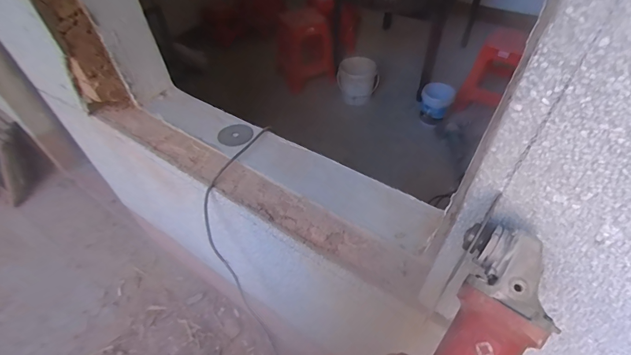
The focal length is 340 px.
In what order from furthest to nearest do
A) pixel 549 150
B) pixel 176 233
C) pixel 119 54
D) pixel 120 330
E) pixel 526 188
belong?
1. pixel 120 330
2. pixel 176 233
3. pixel 119 54
4. pixel 526 188
5. pixel 549 150

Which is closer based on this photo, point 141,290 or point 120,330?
point 120,330

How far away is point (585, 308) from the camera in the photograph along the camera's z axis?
33.8 centimetres

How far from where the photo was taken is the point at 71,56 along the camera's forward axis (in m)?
0.743

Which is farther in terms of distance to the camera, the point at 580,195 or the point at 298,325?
the point at 298,325

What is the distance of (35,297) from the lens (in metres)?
1.652

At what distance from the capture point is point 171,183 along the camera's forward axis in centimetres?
90.7

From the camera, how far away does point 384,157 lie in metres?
2.605

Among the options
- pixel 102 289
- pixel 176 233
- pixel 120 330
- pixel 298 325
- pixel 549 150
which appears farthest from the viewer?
pixel 102 289

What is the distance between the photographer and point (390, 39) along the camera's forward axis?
2.326 meters

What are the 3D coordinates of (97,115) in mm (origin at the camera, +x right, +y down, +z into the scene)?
(-621, -176, 963)

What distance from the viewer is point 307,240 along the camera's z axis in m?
0.668

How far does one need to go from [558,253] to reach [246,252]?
0.745 meters

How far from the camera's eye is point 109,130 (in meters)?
0.948

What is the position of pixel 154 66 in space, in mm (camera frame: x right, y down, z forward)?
(-450, -311, 948)

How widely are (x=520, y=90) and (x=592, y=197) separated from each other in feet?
0.345

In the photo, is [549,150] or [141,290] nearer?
[549,150]

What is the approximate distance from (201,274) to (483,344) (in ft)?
5.299

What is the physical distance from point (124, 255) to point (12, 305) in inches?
20.53

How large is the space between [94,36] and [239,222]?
1.730 feet

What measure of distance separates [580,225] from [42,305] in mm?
2121

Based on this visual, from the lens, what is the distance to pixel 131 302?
1.617 m

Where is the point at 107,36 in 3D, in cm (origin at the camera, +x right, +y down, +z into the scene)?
(-46.1, -31.2, 75.1)
